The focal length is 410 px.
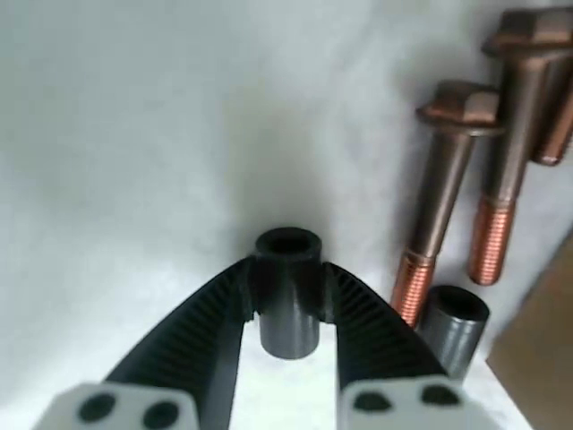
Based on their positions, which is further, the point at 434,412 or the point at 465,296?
the point at 465,296

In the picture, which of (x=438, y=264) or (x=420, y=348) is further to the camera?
(x=438, y=264)

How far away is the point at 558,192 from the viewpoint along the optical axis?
0.15 m

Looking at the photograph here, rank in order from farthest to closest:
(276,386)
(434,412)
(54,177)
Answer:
(276,386) > (54,177) > (434,412)

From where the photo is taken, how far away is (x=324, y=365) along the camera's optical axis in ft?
0.57

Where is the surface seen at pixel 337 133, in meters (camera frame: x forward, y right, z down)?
(0.131, 0.018, -0.025)

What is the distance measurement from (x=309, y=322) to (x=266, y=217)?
3.8 centimetres

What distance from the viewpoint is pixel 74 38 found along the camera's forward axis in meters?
0.11

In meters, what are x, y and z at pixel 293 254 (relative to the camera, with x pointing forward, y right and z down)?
(0.123, 0.004, 0.014)

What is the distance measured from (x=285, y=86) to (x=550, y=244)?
125mm

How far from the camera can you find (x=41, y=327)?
0.14 metres

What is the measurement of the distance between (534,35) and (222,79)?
8.8 centimetres

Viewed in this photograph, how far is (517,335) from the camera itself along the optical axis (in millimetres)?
173

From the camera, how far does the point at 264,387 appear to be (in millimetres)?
174

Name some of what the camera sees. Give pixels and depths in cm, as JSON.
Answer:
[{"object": "short dark cylindrical sleeve", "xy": [288, 313], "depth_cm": 12.9}]

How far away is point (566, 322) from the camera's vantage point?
15.6cm

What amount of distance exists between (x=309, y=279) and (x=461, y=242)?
0.222 ft

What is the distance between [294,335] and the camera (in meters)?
0.14
